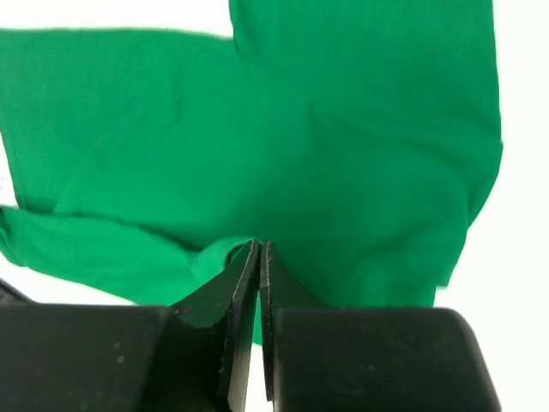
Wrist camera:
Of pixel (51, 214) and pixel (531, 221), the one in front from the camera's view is pixel (531, 221).
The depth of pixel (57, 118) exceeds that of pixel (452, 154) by six inches.
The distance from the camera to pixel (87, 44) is thirteen inches.
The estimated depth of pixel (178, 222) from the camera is fourteen inches.
